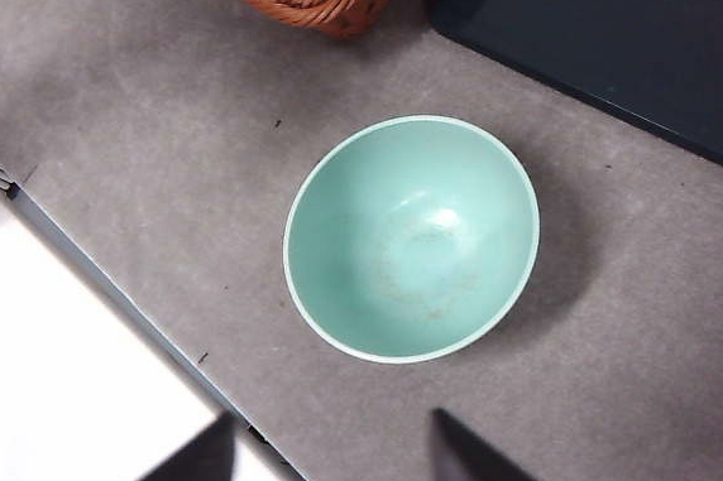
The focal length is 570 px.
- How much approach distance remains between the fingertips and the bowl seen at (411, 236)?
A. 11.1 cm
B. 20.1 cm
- B
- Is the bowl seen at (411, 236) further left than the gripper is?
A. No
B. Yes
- A
